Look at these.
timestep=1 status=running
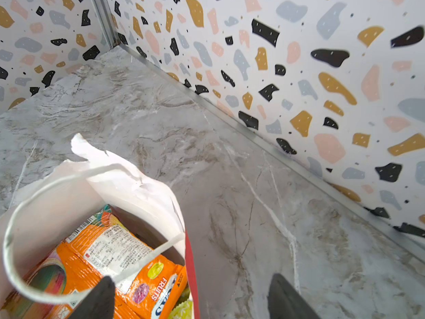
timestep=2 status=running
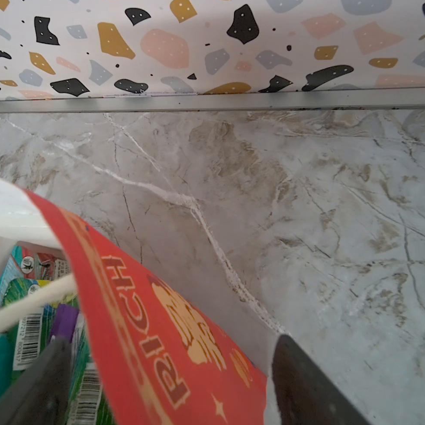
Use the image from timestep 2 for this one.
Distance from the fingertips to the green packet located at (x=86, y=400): 16.8 cm.
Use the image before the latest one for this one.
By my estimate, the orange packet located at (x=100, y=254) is 23.6 cm from the camera.
